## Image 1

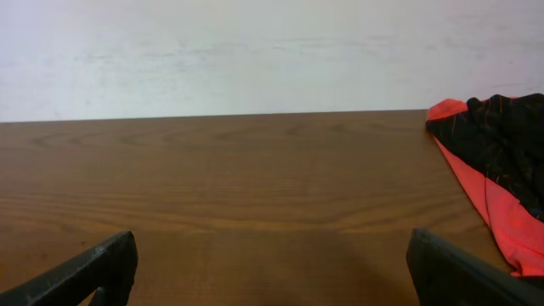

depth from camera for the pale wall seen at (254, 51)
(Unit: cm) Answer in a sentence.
The pale wall seen at (254, 51) appears at a camera distance of 54.6 cm.
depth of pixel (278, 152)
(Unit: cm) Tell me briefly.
The camera is separated from pixel (278, 152) by 47.6 cm.
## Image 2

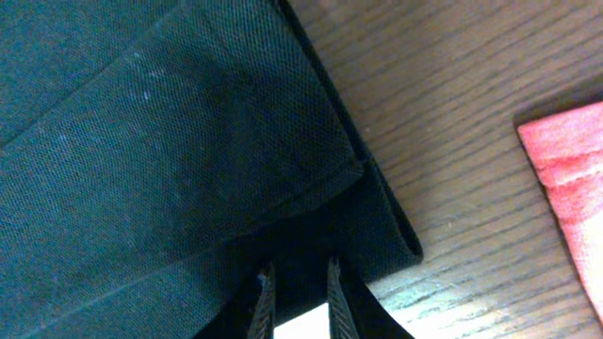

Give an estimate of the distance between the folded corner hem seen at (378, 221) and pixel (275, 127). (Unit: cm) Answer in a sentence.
The real-world distance between the folded corner hem seen at (378, 221) and pixel (275, 127) is approximately 4.3 cm.
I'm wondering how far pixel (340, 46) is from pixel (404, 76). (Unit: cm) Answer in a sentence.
Measured point to point, pixel (404, 76) and pixel (340, 46) are 2.1 cm apart.
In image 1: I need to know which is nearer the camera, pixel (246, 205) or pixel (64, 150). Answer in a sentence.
Of pixel (246, 205) and pixel (64, 150), the lower depth value goes to pixel (246, 205).
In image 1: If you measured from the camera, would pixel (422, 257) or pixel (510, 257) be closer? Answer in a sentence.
Between pixel (422, 257) and pixel (510, 257), the one more in the foreground is pixel (422, 257).
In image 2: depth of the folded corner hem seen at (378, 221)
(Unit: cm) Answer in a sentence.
From the lens, the folded corner hem seen at (378, 221) is about 9.4 cm away.
